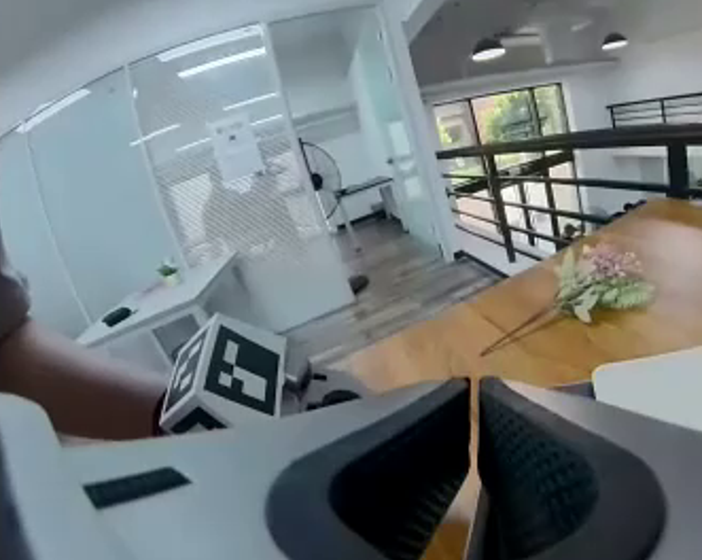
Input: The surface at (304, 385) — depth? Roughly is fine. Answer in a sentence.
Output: Relative to the camera, the surface at (304, 385) sits at a depth of 0.3m.
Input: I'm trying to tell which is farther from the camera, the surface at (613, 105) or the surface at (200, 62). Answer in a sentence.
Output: Ranking the surface at (613, 105) and the surface at (200, 62) by depth, the farther comes out as the surface at (613, 105).
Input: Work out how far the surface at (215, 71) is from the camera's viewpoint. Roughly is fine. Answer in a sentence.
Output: The picture puts the surface at (215, 71) at a depth of 2.1m.
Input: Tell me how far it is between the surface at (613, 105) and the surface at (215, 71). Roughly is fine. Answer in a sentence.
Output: The surface at (613, 105) and the surface at (215, 71) sit about 6.8m from each other.
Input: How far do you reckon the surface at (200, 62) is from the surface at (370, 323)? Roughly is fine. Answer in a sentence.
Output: In the real scene, the surface at (200, 62) and the surface at (370, 323) are separated by 2.2m, point to point.
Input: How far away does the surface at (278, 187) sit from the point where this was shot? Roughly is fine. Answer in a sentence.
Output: The camera is separated from the surface at (278, 187) by 2.4m.
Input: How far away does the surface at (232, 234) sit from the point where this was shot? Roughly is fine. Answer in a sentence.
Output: From where the picture was taken, the surface at (232, 234) is about 2.5m away.
